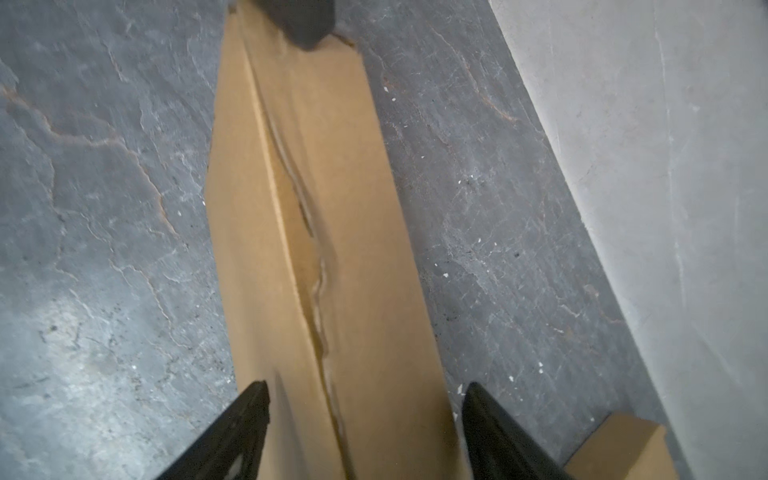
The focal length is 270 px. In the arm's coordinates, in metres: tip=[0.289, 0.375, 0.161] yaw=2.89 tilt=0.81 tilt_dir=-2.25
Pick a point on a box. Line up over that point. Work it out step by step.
Box: at (329, 327)
Spot straight below the gripper: (363, 394)
Offset right in the image ≈ -0.018 m
Offset up in the image ≈ 0.022 m
Image right, in the arm's axes = (cos(yaw), sin(yaw)) = (cos(2.89), sin(2.89)) = (-0.969, 0.249)
Image up, in the arm's axes = (-sin(yaw), cos(yaw)) = (-0.249, -0.969)
Move = offset right × image right + offset up × image up = -0.018 × (-0.969, 0.249) + 0.022 × (-0.249, -0.969) = (0.012, -0.026) m
New position = tip + move = (0.289, 0.375) + (0.012, -0.026) = (0.301, 0.349) m
Length of the move = √(0.012² + (-0.026)²) = 0.029 m
Lined up already (within 0.02 m)? 0.029 ≥ 0.02, so no
